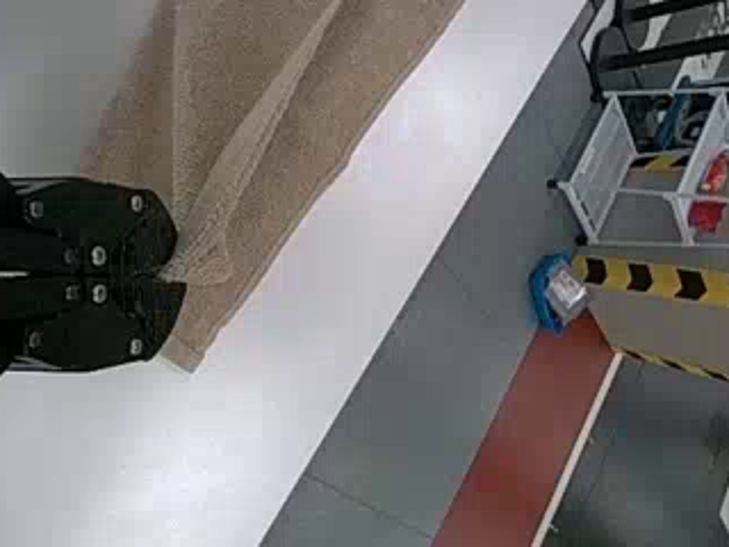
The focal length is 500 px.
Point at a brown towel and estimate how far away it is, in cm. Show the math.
Pixel: (281, 51)
Edge pixels: (138, 50), (324, 186)
Apparent size = sqrt((324 - 138)^2 + (186 - 50)^2) = 230 px
Physical size ≈ 15.4 cm
Depth = focal length * physical size / apparent size = 500 * 15.4 / 230 = 33.5 cm
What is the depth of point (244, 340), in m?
0.379
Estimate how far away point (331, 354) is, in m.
0.435
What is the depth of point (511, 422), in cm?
218.9
